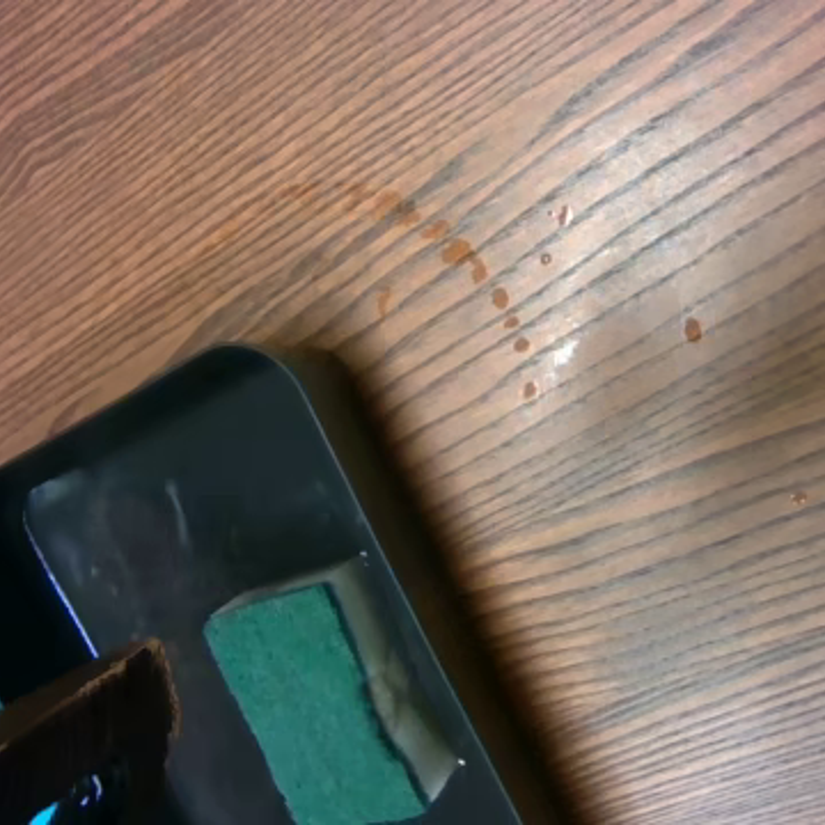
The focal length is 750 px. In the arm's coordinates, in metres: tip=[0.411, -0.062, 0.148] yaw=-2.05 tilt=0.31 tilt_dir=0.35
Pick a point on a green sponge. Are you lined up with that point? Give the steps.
Green sponge: at (280, 640)
Where the gripper would land: (638, 415)
Error right in the picture ≈ -0.118 m
Error up in the picture ≈ -0.081 m
Picture right, in the arm's axes = (cos(yaw), sin(yaw)) = (cos(-2.05), sin(-2.05)) = (-0.461, -0.887)
Picture up, in the arm's axes = (-sin(yaw), cos(yaw)) = (0.887, -0.461)
Move = error right * picture right + error up * picture up = -0.118 * (-0.461, -0.887) + (-0.081) * (0.887, -0.461) = (-0.017, 0.142) m
Target = tip + move = (0.411, -0.062) + (-0.017, 0.142) = (0.394, 0.080) m
Length of the move = sqrt((-0.017)^2 + 0.142^2) = 0.143 m
Lined up (within 0.02 m)? 0.143 >= 0.02, so no
